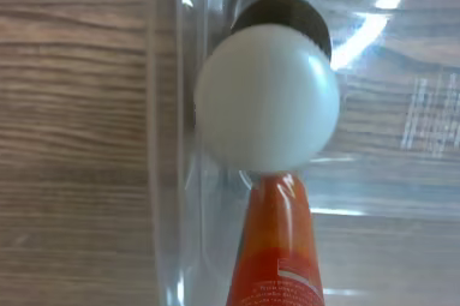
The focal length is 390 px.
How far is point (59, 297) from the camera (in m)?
0.23
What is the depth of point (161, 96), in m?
0.19
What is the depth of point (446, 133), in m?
0.20
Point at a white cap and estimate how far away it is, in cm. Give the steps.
Pixel: (266, 85)
Opposite edges: (267, 24), (267, 172)
Size in pixels = 172 - 24 = 148 px
Actual size ~ 2.8 cm
Depth = focal length * actual size / size in pixels = 390 * 2.8 / 148 = 7.4 cm
